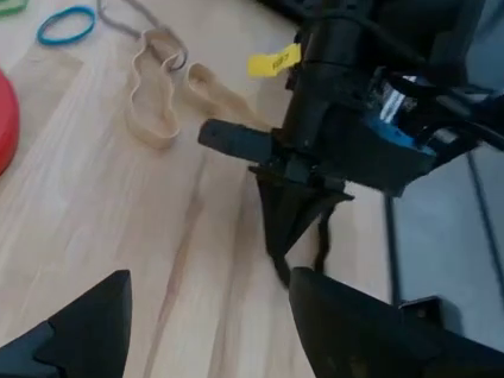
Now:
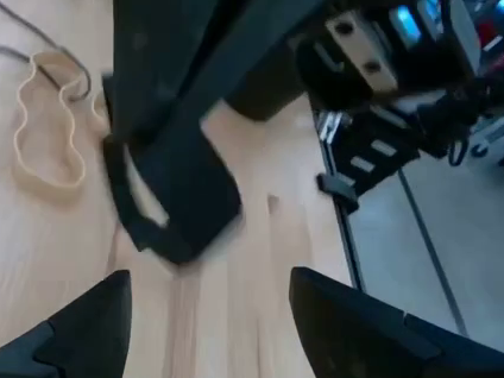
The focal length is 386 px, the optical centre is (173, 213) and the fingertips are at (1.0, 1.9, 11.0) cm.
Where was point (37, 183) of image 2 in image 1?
[143, 133]
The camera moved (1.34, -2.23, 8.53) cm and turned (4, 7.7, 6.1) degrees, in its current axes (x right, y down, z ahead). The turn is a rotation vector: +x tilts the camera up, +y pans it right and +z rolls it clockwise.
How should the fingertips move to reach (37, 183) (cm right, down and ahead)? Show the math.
Same point in image 1: (143, 133)
Lens distortion: small
Corrected for the turn = (143, 133) rotated by (-4, -7.7, -6.1) degrees = (84, 166)
Disparity in x = 84 - 37 = 47 px
Pixels from centre = 84 - 173 = -89 px
Depth = (focal length * move right - pixels from centre * move ahead) / disparity = (386 * 1.34 - (-89) * 8.53) / 47 = (517.24 - (-759.17)) / 47 = 1276.41 / 47 = 27.2 cm
Right of the camera = (x - centre x) * depth / focal length = (37 - 173) * 27.2 / 386 = -9.6 cm
Down from the camera = (y - centre y) * depth / focal length = (183 - 213) * 27.2 / 386 = -2.1 cm
From the fingertips = (right, down, depth) - fingertips = (-9.6, -2.1, 27.2) - (1.0, 1.9, 11.0) = (-10.6, -4.0, 16.2) cm
Would the fingertips close on that exact spot? no
